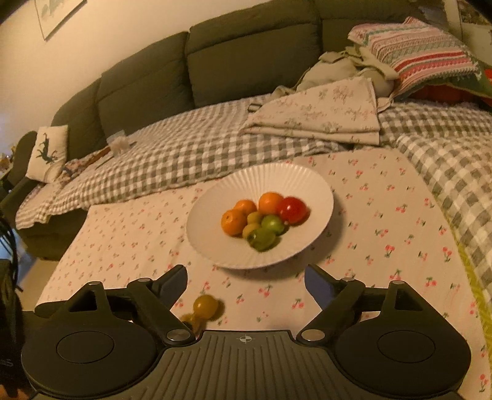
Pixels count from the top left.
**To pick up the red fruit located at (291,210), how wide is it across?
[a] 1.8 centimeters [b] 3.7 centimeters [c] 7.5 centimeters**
[b] 3.7 centimeters

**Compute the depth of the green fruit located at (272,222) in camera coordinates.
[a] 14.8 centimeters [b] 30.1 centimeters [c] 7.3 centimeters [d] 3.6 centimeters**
[b] 30.1 centimeters

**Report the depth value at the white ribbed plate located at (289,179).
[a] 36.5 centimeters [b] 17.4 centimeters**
[a] 36.5 centimeters

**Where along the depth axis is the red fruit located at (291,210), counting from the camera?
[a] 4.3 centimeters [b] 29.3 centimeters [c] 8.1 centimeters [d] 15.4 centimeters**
[b] 29.3 centimeters

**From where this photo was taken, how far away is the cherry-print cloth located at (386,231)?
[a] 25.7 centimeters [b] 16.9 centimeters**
[a] 25.7 centimeters

